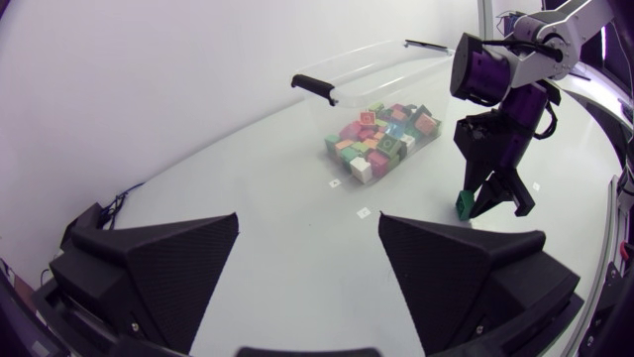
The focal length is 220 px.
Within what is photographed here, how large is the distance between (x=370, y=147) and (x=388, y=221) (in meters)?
0.238

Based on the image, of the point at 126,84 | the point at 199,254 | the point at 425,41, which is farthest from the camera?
the point at 425,41

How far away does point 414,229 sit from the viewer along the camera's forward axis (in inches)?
2.90

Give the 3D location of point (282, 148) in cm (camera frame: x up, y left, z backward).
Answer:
(3.2, 5.8, -52.3)

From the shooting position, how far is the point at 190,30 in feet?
1.505

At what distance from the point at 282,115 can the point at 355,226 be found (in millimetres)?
437

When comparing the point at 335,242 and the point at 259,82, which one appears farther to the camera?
the point at 259,82

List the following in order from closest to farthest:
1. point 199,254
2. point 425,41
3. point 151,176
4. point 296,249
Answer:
point 199,254
point 296,249
point 151,176
point 425,41

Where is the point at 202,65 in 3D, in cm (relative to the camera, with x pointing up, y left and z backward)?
(26.2, 28.7, -52.6)

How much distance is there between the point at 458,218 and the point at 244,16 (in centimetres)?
66.6

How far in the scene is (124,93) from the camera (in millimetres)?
446

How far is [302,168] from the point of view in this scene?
1.476 feet

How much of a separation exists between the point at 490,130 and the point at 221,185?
19.35 inches

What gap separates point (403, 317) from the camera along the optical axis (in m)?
0.197

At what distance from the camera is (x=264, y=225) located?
359mm

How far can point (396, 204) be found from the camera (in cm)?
32.5

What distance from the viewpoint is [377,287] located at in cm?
23.8

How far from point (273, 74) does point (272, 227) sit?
1.527 ft

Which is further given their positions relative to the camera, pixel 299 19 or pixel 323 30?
pixel 323 30

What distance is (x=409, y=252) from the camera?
0.076 m

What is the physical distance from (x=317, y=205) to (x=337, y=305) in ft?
0.557

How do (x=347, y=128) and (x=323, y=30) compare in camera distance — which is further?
(x=323, y=30)

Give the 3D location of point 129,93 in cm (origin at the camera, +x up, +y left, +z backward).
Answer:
(18.7, 49.1, -45.4)
